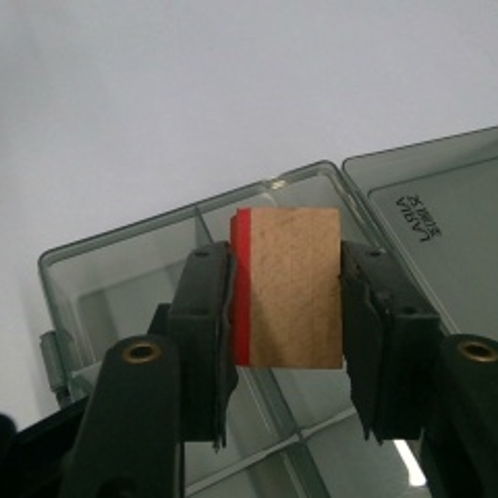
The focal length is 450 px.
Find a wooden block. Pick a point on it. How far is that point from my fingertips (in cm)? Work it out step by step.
Where the fingertips would meet: at (281, 275), depth ≈ 11.2 cm
Wooden block: at (285, 239), depth ≈ 8.4 cm
Forward = object depth - fingertip depth = 8.4 - 11.2 = -2.8 cm
Right of the fingertips ≈ -0.2 cm
Down from the fingertips ≈ -0.8 cm
Total distance = √(forward² + right² + down²) = √((-2.8)² + (-0.2)² + (-0.8)²) = 2.9 cm
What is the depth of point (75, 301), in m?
0.206
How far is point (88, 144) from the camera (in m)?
0.248
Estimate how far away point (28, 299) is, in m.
0.205
